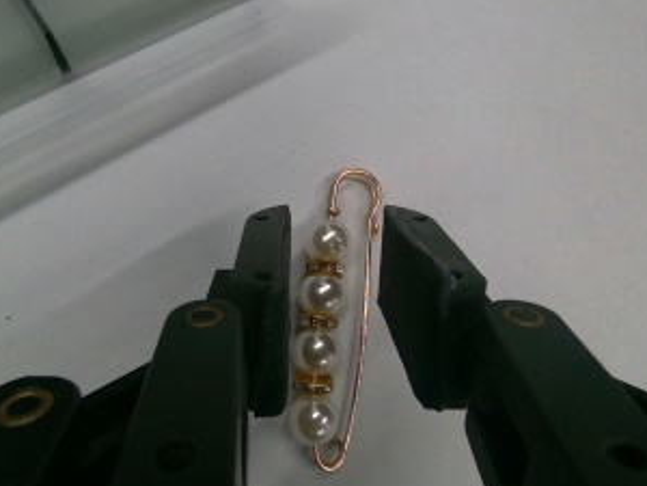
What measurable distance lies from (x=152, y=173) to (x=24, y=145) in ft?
0.10

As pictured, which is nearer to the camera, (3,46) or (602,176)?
(3,46)

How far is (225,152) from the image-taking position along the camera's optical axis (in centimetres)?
12.5

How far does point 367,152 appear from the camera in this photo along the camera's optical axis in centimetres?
13.4

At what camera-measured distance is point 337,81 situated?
136 mm

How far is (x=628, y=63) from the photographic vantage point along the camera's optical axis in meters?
0.16

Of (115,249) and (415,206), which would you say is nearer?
(115,249)

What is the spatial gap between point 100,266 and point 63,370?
2.5 cm

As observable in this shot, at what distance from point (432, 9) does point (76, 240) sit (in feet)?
0.41

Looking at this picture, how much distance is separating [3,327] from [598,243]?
0.540ft

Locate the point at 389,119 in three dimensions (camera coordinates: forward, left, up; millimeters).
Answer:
(138, -19, 36)

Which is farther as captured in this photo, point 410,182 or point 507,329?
point 410,182

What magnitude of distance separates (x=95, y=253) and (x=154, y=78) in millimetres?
50

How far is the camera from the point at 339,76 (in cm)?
13.7

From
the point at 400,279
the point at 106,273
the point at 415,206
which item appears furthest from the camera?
the point at 415,206

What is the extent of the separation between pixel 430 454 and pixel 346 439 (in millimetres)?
23

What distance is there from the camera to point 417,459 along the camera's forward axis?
12.0 cm

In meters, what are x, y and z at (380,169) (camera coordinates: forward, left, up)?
(0.134, -0.016, 0.021)

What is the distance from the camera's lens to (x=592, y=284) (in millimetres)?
142

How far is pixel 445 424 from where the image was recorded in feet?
0.40

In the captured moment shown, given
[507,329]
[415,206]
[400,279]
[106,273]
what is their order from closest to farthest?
[507,329] → [400,279] → [106,273] → [415,206]

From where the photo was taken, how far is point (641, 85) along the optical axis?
0.533ft

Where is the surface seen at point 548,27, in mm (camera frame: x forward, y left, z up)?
(158, -75, 72)
